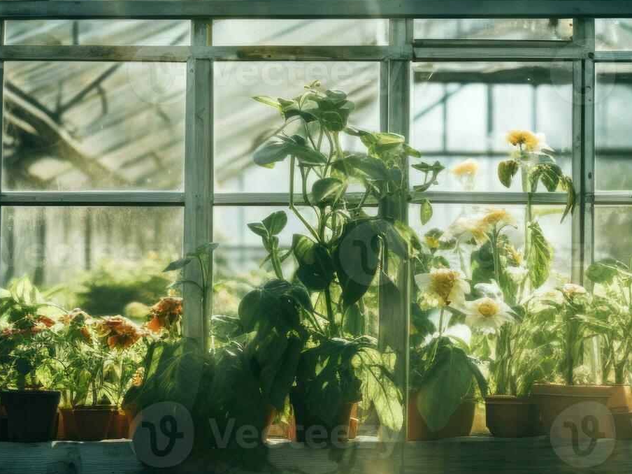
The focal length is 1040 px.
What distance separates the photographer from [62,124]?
4.41 m

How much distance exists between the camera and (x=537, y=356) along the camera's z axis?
3911 mm

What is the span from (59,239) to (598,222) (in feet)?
7.24

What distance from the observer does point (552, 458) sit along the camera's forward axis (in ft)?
12.2

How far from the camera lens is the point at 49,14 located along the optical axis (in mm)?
4306

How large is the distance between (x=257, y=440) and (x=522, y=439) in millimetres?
960

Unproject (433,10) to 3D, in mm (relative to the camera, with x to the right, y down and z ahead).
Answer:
(458, -884, 4032)

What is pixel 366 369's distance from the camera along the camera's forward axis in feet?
12.2

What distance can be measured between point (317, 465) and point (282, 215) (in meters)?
0.92

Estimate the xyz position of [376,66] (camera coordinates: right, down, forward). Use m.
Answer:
(0.25, -0.70, 4.27)

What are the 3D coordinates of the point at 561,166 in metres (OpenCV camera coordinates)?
(1.01, -0.29, 4.21)

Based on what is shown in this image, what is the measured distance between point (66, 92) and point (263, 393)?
162 centimetres

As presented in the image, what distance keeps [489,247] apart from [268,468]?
1166 millimetres

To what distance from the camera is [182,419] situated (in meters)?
3.69

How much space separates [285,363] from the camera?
3.64 metres

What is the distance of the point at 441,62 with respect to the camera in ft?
14.1

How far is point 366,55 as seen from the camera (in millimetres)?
4234

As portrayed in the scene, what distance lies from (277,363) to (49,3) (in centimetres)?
179
